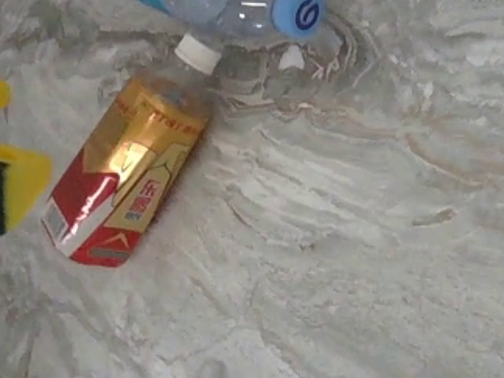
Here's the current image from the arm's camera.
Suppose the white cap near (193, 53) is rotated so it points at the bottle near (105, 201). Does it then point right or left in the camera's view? left
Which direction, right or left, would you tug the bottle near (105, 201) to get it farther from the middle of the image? left
